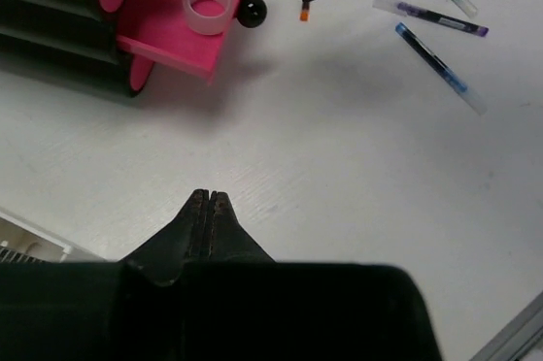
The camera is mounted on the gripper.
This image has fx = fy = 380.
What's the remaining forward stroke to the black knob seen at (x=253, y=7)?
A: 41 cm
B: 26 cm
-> B: 26 cm
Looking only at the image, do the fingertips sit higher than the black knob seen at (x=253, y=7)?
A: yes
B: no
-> B: no
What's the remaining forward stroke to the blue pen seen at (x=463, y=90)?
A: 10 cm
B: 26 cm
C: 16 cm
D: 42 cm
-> B: 26 cm
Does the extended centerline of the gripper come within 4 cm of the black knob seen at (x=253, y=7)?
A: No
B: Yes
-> A: No
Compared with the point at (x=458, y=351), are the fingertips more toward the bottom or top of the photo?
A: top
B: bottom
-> A: top
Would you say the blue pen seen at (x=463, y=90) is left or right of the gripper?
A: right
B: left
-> A: right
